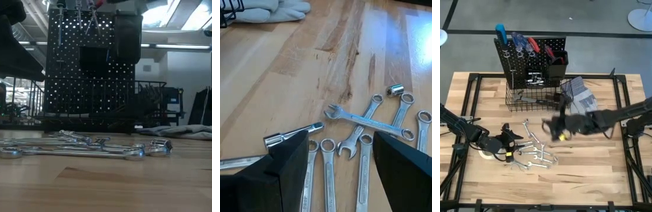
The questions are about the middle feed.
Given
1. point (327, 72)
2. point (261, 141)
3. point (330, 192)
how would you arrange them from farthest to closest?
1. point (327, 72)
2. point (261, 141)
3. point (330, 192)

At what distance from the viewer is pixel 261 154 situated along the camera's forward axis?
208 mm

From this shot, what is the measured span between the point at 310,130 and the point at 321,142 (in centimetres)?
1.9

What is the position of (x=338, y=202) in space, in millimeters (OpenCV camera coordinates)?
(12, 94, 184)

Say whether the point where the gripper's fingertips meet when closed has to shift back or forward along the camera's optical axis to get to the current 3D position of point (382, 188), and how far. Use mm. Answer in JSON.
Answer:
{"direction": "forward", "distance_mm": 88}

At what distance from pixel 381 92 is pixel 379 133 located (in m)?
0.201

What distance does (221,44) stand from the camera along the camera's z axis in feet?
1.084

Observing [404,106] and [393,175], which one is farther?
[404,106]

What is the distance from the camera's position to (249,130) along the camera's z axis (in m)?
0.226

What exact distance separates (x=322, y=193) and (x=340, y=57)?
0.754 ft

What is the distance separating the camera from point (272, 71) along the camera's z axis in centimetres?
29.6

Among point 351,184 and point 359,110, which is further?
point 359,110

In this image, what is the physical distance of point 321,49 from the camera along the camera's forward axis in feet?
1.142

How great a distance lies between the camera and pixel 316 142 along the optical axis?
0.221 metres

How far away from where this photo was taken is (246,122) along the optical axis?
0.232 meters

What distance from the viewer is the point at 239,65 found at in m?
0.298

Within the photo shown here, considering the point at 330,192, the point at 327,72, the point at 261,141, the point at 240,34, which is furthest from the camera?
the point at 240,34

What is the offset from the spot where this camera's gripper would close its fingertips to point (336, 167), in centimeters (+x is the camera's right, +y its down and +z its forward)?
(0.6, 4.7, 9.6)

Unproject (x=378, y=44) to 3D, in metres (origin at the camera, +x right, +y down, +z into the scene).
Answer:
(0.101, -0.120, 0.376)

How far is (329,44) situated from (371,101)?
0.153m

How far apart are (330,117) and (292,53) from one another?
153mm

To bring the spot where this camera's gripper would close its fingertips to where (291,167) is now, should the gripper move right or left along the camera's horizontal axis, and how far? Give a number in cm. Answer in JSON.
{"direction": "left", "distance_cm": 1.9}

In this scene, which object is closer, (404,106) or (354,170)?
(354,170)

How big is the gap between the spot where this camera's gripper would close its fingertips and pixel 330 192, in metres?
0.100

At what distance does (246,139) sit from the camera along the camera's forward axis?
21.7cm

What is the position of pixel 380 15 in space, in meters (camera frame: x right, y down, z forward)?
(0.131, -0.220, 0.465)

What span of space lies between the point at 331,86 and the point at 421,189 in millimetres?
233
